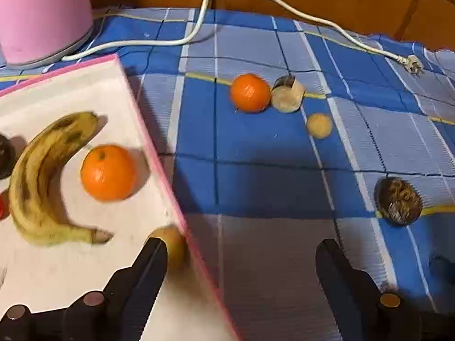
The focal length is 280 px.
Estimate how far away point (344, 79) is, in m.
0.353
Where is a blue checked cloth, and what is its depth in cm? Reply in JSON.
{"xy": [262, 192], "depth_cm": 22.0}
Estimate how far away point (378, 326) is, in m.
0.065
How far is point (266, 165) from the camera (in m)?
0.239
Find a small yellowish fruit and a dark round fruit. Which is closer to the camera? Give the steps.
Small yellowish fruit: pixel (174, 242), depth ≈ 15.7 cm
Dark round fruit: pixel (398, 200), depth ≈ 21.4 cm
Depths: 15.7 < 21.4
Closer: small yellowish fruit
